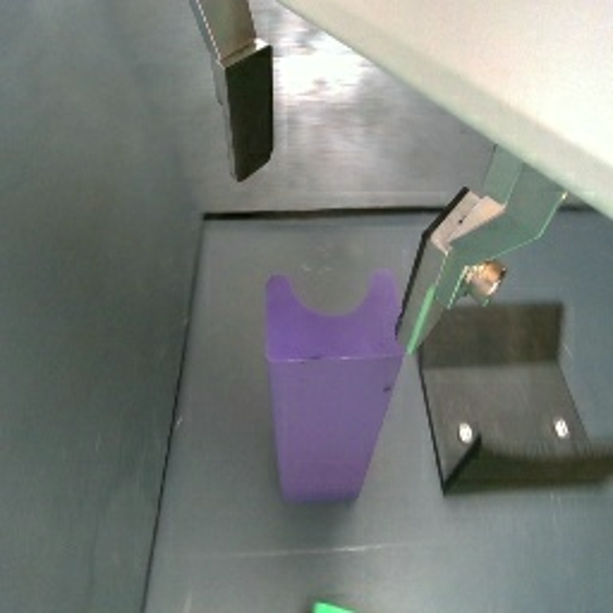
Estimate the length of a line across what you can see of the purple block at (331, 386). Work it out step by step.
Actual size ≈ 5.5 cm
Endpoints: (270, 389), (392, 384)
Size in the image = sqrt((392 - 270)^2 + (389 - 384)^2) = 122 px
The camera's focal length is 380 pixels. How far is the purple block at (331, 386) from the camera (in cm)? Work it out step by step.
Distance from the camera = focal length * actual size / size in the image = 380 * 5.5 / 122 = 17.1 cm
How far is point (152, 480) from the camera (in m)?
0.266
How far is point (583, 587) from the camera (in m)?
0.248
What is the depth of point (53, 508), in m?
0.215
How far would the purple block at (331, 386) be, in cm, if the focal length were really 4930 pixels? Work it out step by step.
Distance from the camera = focal length * actual size / size in the image = 4930 * 5.5 / 122 = 222.3 cm
